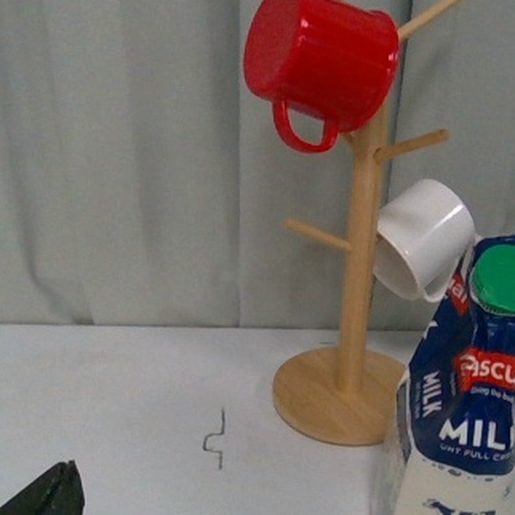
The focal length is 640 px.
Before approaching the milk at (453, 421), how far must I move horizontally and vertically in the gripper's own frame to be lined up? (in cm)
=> Right 7.8 centimetres, down 11.9 centimetres.
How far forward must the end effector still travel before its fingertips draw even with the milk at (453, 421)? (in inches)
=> About 6.5 inches.
